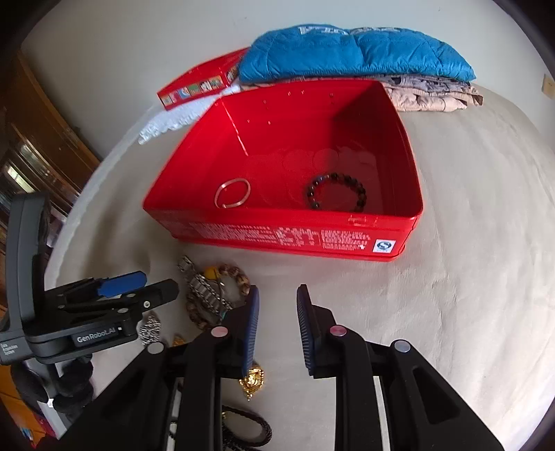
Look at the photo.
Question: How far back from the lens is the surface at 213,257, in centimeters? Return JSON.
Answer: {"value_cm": 21.5}

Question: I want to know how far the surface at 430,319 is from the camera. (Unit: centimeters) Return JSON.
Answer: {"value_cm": 13.2}

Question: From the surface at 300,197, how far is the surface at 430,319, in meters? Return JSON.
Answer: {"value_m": 0.175}

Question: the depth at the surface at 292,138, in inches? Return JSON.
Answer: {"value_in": 11.0}

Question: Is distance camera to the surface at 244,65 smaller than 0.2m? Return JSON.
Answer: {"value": false}

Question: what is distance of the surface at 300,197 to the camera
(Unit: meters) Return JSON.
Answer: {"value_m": 0.224}

